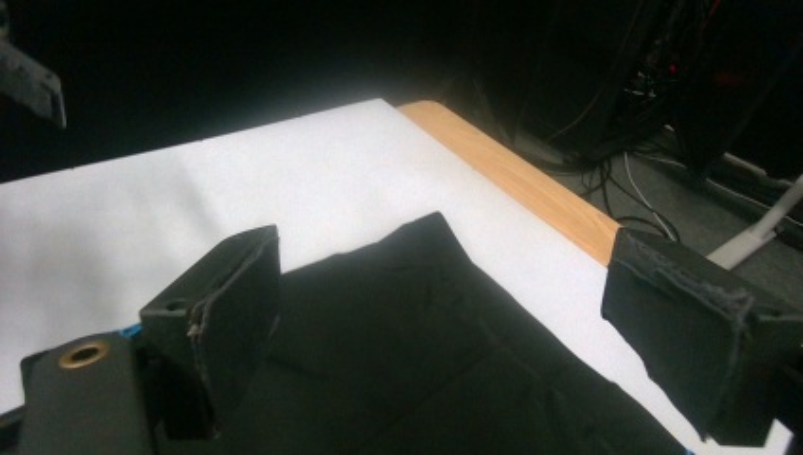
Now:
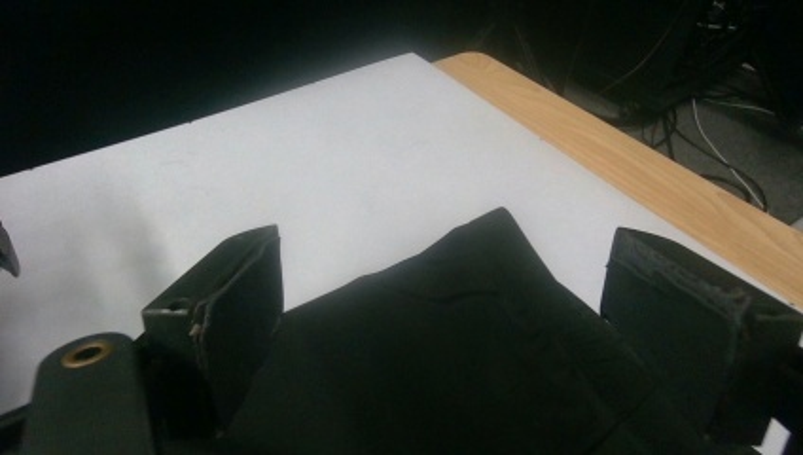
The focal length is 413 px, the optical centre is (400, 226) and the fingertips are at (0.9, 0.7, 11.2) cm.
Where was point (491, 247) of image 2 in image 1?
[429, 238]
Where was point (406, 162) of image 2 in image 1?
[371, 179]
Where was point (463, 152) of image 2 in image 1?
[414, 175]
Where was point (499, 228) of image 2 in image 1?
[435, 226]
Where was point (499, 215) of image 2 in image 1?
[435, 217]
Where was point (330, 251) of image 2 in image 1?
[312, 238]
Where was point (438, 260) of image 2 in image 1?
[390, 245]
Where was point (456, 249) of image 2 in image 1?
[404, 238]
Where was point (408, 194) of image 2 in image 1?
[371, 202]
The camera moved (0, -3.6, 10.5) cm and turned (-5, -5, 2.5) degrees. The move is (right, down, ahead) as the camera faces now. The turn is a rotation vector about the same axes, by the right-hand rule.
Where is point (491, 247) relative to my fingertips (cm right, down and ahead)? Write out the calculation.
Match in image 1: (429, 238)
Lens distortion: small
Corrected for the turn = (429, 238) rotated by (5, 5, -2.5) degrees = (465, 200)
Shift in y = 200 − 247 = -47 px
Pixels from centre = 200 − 226 = -26 px
Depth = (focal length × move down − pixels from centre × move ahead) / shift = (413 × (-3.6) − (-26) × 10.5) / (-47) = (-1486.8 − (-273)) / (-47) = -1213.8 / (-47) = 25.8 cm
Right of the camera = (x − centre x) × depth / focal length = (491 − 400) × 25.8 / 413 = 5.7 cm
Down from the camera = (y − centre y) × depth / focal length = (247 − 226) × 25.8 / 413 = 1.3 cm
Offset = (right, down, depth) − fingertips = (5.7, 1.3, 25.8) − (0.9, 0.7, 11.2) = (4.8, 0.6, 14.6) cm
Between the fingers? no
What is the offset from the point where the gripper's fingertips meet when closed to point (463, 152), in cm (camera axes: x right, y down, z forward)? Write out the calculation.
Match in image 1: (414, 175)
Lens distortion: small
Corrected for the turn = (414, 175) rotated by (5, 5, -2.5) degrees = (448, 136)
Shift in y = 136 − 152 = -16 px
Pixels from centre = 136 − 226 = -90 px
Depth = (focal length × move down − pixels from centre × move ahead) / shift = (413 × (-3.6) − (-90) × 10.5) / (-16) = (-1486.8 − (-945)) / (-16) = -541.8 / (-16) = 33.9 cm
Right of the camera = (x − centre x) × depth / focal length = (463 − 400) × 33.9 / 413 = 5.2 cm
Down from the camera = (y − centre y) × depth / focal length = (152 − 226) × 33.9 / 413 = -6.1 cm
Offset = (right, down, depth) − fingertips = (5.2, -6.1, 33.9) − (0.9, 0.7, 11.2) = (4.3, -6.8, 22.7) cm
Between the fingers? no
